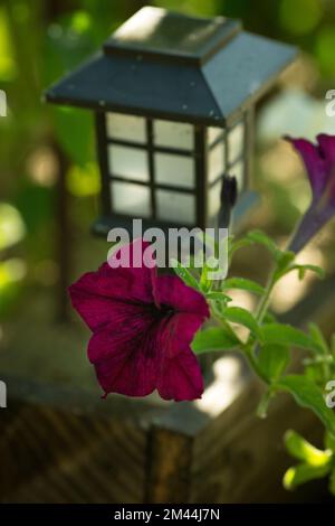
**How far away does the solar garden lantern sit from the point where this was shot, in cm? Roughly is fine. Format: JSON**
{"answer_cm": 76}

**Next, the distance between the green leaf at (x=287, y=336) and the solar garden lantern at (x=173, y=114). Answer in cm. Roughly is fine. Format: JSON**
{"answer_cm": 12}

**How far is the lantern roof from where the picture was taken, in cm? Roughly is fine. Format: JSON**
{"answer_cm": 78}

